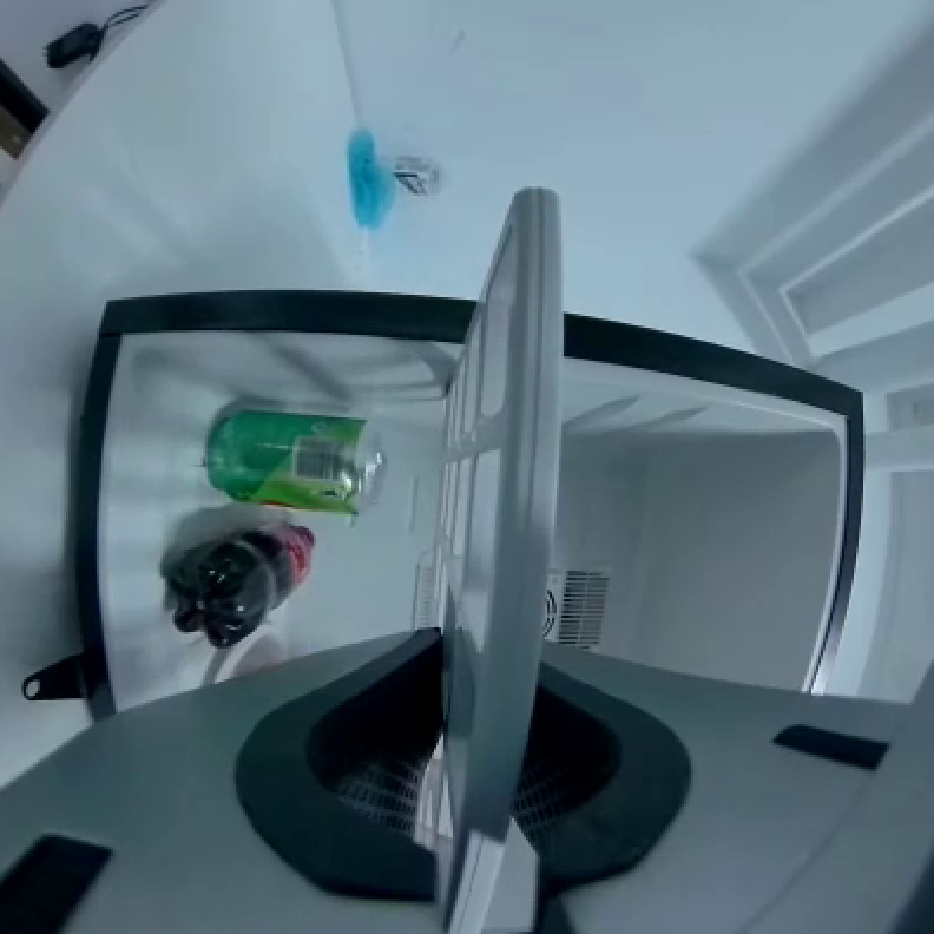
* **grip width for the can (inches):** 2.4
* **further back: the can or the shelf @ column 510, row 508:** can
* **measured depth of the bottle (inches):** 7.0
